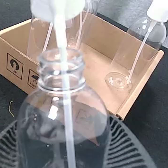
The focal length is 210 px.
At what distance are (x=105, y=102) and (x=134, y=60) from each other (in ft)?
0.192

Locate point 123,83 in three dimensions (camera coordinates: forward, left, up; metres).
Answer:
(0.283, -0.051, 0.001)

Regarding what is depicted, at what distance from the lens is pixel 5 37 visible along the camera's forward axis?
8.59 inches

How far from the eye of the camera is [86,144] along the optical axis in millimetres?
93

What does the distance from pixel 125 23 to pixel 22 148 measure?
43.7 centimetres

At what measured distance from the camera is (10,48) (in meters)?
0.208

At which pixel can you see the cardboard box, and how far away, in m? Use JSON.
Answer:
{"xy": [13, 60], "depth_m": 0.214}

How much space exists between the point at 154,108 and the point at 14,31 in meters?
0.193

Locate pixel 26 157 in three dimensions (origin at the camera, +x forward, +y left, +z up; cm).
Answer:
(9.6, 2.6, -3.3)

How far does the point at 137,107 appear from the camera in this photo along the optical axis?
0.897ft

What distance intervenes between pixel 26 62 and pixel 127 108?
0.102 m

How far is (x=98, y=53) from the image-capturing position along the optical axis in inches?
12.74

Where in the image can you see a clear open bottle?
(61,119)

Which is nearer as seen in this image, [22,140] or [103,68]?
[22,140]

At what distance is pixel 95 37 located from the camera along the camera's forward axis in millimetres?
316

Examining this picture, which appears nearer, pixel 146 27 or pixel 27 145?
pixel 27 145

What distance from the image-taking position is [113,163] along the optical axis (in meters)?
0.092

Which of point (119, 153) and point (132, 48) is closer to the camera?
point (119, 153)

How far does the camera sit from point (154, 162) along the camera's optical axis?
0.733 feet
